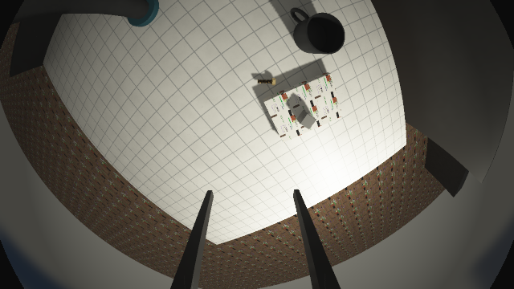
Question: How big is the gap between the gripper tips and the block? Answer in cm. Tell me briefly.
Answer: That's about 29.7 centimeters.

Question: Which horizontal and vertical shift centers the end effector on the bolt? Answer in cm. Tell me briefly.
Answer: Approximately 3.5 centimeters right and 4.1 centimeters up.

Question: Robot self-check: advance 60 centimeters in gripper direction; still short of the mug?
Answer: Nope.

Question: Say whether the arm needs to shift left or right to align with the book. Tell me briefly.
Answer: It's right for the book.

